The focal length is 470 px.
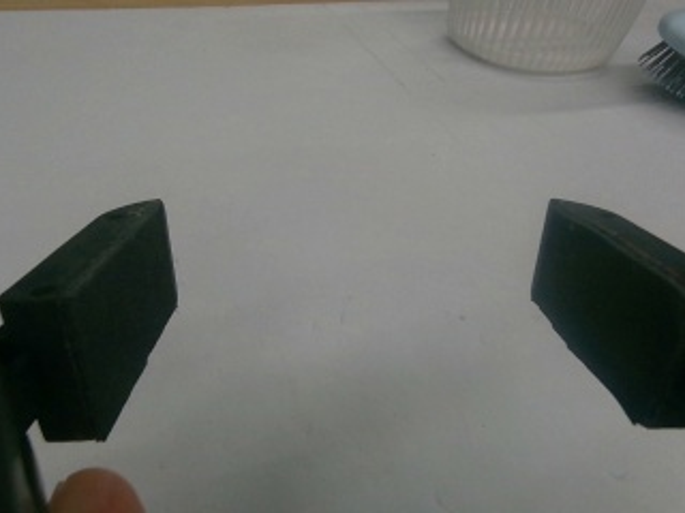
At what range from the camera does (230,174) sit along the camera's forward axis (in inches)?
8.20

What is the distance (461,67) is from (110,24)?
0.799ft

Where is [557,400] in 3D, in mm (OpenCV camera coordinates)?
(66, 45, 144)

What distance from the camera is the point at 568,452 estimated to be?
133mm

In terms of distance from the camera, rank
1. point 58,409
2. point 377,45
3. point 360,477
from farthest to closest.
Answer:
point 377,45 → point 360,477 → point 58,409

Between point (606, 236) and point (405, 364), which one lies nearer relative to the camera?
point (606, 236)

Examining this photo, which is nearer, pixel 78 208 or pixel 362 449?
pixel 362 449

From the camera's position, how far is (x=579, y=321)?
9.2 centimetres

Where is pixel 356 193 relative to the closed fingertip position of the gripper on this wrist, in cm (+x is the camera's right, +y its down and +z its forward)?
(0.3, -2.4, 10.0)

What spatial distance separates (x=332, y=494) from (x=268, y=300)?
66mm

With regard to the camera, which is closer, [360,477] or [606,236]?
[606,236]

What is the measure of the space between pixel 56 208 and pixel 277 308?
0.10m

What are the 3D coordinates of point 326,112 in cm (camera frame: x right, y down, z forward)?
(-0.9, -8.0, 25.7)

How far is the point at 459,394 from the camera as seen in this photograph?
14.2cm

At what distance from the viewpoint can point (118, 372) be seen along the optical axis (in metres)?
0.08

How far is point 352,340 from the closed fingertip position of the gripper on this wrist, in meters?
0.06

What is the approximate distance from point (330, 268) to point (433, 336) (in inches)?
1.78

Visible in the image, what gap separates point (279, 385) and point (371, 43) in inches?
10.84

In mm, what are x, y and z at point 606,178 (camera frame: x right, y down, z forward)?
(134, -40, 236)

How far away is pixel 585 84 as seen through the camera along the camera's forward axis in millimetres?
316

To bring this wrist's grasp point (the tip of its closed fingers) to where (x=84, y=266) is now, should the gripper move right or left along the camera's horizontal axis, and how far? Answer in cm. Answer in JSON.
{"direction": "left", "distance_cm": 4.3}

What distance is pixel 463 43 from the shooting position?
32.7cm

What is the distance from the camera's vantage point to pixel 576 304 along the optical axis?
9.2cm

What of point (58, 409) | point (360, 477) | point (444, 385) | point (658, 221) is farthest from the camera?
point (658, 221)

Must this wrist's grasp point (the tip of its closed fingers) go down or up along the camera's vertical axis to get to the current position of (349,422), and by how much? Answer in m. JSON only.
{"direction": "down", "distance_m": 0.052}

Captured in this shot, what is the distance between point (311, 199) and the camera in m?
0.20

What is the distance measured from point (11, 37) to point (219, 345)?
0.912 feet
